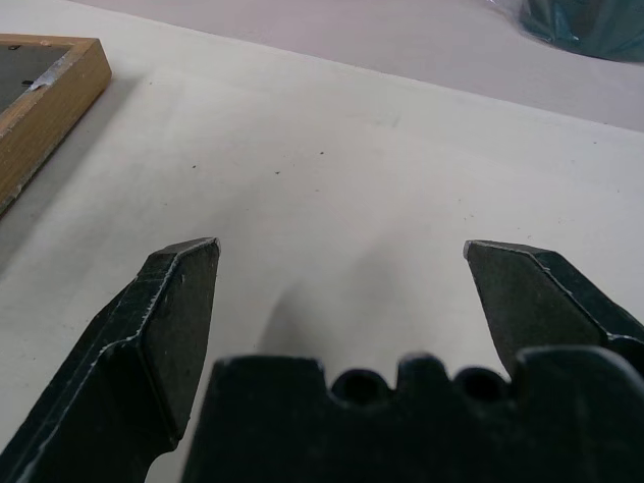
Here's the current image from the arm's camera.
<question>The spot at (182,407) further away than the spot at (311,242)?</question>
<answer>no</answer>
<question>Which lies at a shorter distance from the camera: the spot at (500,246) or the spot at (263,163)?</question>
<answer>the spot at (500,246)</answer>
<question>Say the depth of the spot at (391,96). Measure in centimetres.</question>
<answer>~21.2 cm</answer>
<question>Estimate how far from the lens the spot at (160,272) is. Measure in centimetres.</question>
<answer>~7.1 cm</answer>
<question>The spot at (274,366) is how far from the camera? Measure in centimetres.</question>
<answer>~5.5 cm</answer>
<question>The spot at (274,366) is how far from the spot at (311,242)? Measure in centimetres.</question>
<answer>~9.3 cm</answer>
